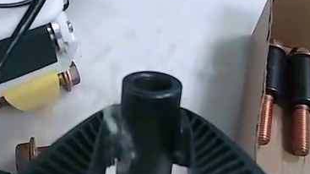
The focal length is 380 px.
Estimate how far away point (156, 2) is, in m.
0.302
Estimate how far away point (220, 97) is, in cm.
25.3
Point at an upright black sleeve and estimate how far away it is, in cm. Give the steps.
Position in the image: (150, 132)
Edges: (128, 131), (179, 135)
Apparent size = sqrt((179 - 128)^2 + (135 - 131)^2) = 51 px
True size ≈ 1.7 cm
Distance = focal length * true size / apparent size = 380 * 1.7 / 51 = 12.7 cm
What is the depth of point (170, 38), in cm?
27.9
